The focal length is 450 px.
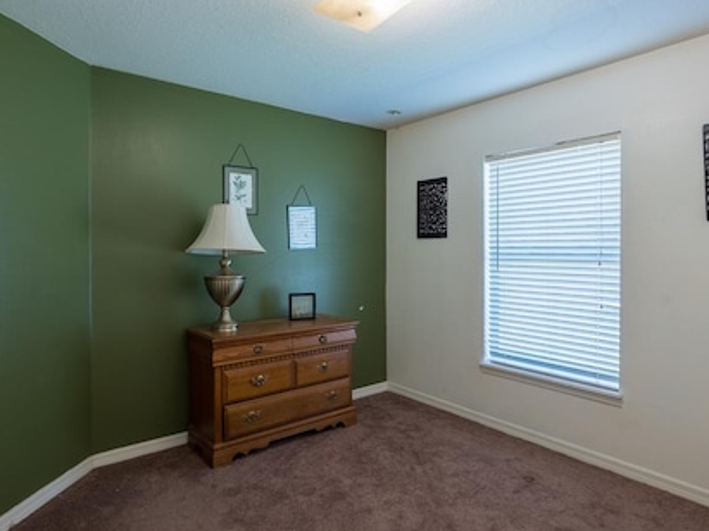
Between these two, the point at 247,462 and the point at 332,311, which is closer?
the point at 247,462

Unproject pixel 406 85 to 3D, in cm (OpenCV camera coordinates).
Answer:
(33, -118, 289)

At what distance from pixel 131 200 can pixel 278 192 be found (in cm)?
105

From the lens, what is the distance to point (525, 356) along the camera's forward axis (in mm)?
3101

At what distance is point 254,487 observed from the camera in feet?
7.86

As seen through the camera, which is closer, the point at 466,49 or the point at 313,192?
the point at 466,49

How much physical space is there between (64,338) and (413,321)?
2.53 meters

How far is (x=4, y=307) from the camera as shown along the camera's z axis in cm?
199

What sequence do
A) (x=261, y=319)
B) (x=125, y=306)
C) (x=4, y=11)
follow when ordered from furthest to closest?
1. (x=261, y=319)
2. (x=125, y=306)
3. (x=4, y=11)

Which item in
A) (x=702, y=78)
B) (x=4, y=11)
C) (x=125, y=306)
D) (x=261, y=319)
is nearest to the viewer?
(x=4, y=11)

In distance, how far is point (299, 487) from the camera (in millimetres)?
2403

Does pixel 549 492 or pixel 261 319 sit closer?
pixel 549 492

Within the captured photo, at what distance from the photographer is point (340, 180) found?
371 cm

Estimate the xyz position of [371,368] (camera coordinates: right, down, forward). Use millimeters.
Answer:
(138, 895, 3976)

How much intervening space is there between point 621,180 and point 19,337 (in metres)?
3.24

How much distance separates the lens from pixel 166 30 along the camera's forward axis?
2.09 meters

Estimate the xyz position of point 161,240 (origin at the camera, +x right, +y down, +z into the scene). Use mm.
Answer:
(-1238, -163, 2788)

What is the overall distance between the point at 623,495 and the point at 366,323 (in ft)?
6.93

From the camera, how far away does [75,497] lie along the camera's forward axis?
2259mm

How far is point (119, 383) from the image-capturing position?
265 cm

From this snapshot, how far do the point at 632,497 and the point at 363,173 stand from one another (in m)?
2.81

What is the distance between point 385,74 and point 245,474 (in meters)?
2.47

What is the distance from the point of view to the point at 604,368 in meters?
2.70
